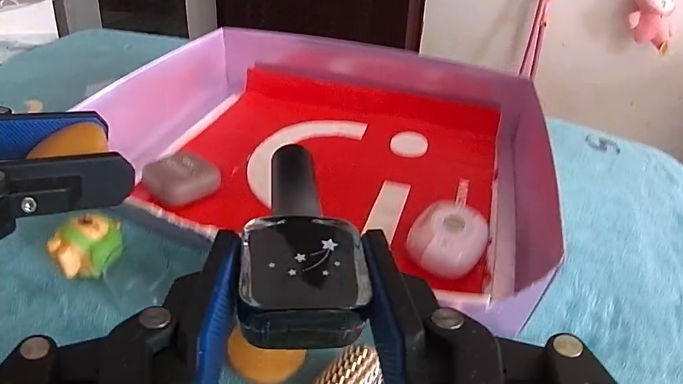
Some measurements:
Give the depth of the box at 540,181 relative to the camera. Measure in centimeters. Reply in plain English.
Relative to the camera, the box at 540,181 sits at a depth of 22.1 centimeters.
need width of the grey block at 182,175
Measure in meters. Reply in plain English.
The physical width of the grey block at 182,175 comes out to 0.050 meters.
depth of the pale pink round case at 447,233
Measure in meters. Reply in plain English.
The estimated depth of the pale pink round case at 447,233 from the camera is 0.219 meters.
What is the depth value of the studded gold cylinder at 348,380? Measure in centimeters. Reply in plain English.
Seen from the camera, the studded gold cylinder at 348,380 lies at a depth of 15.2 centimeters.
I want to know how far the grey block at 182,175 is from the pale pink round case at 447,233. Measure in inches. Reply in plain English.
Going straight from the grey block at 182,175 to the pale pink round case at 447,233 covers 6.9 inches.
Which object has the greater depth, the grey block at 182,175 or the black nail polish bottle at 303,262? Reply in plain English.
Between the grey block at 182,175 and the black nail polish bottle at 303,262, the more distant from the lens is the grey block.
